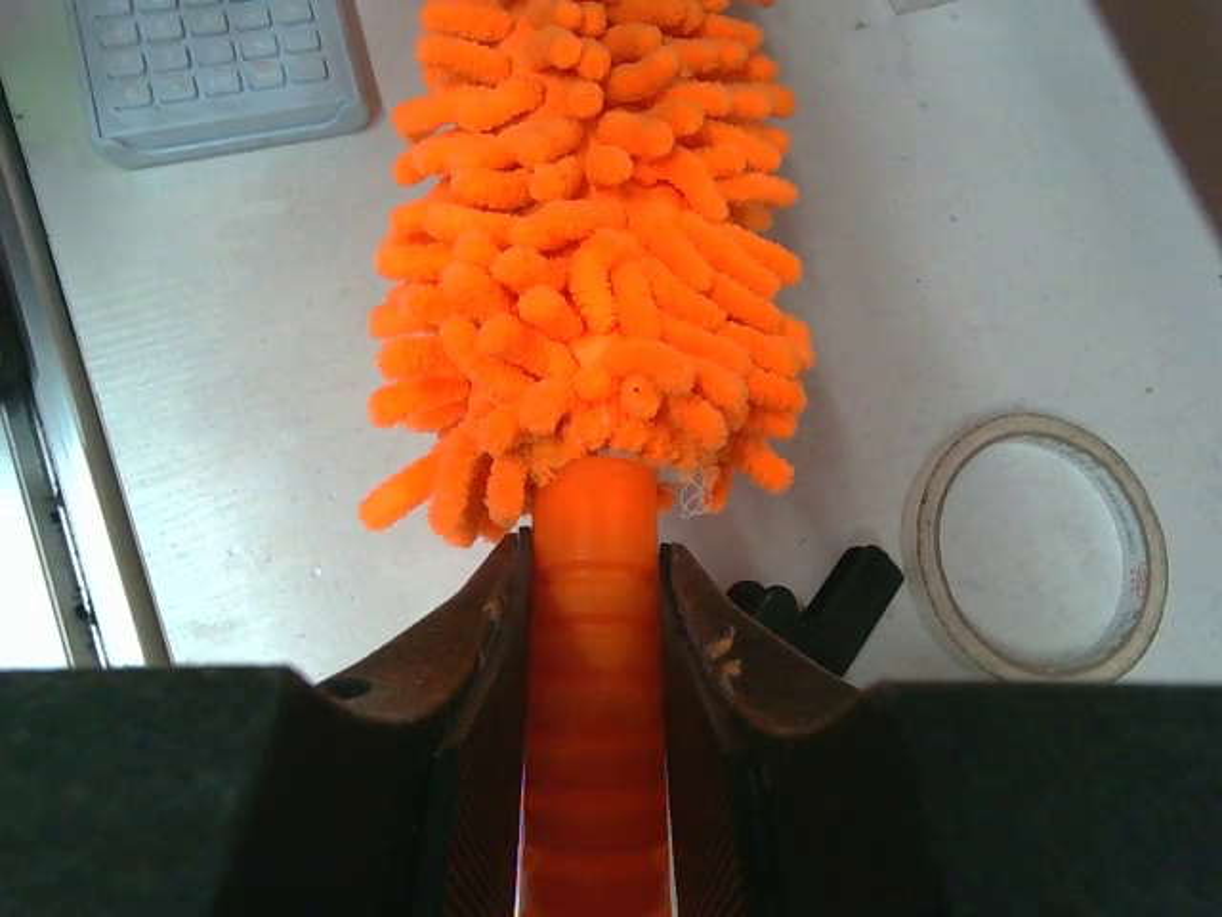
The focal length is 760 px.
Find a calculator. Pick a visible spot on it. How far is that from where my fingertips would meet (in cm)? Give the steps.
Where the fingertips would meet: pixel (600, 555), depth ≈ 14.9 cm
Calculator: pixel (188, 77), depth ≈ 22.8 cm
Ahead = object depth − fingertip depth = 22.8 − 14.9 = 7.9 cm
Right of the fingertips ≈ -12.7 cm
Down from the fingertips ≈ -13.6 cm
Straight-line distance = √(ahead² + right² + down²) = √(7.9² + (-12.7)² + (-13.6)²) = 20.2 cm
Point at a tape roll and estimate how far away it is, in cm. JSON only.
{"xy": [1131, 631], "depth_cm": 24.9}
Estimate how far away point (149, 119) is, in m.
0.225
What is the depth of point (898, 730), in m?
0.035
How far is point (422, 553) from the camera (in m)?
0.226
